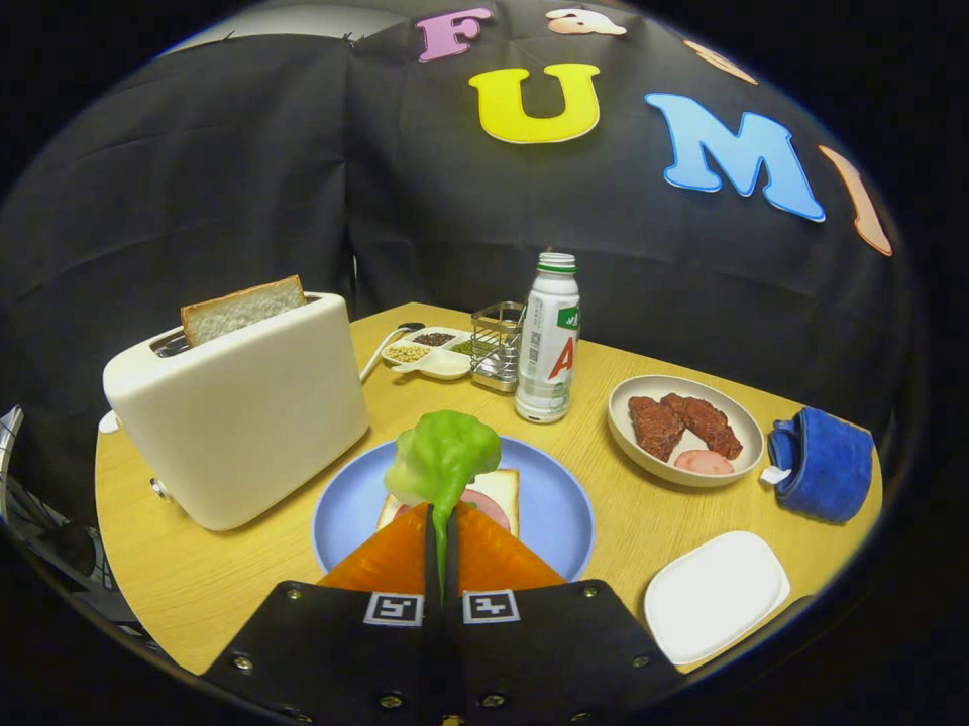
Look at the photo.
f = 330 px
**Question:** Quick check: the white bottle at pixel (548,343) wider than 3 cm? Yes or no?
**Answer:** yes

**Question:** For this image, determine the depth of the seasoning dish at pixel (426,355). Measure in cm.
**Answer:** roughly 47.9 cm

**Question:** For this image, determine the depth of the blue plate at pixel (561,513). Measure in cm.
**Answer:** roughly 22.0 cm

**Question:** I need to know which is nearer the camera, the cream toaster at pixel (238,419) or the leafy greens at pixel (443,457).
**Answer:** the leafy greens

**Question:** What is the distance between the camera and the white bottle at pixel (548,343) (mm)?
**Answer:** roughly 309 mm

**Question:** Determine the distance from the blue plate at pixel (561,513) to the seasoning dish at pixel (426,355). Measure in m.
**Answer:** roughly 0.323 m

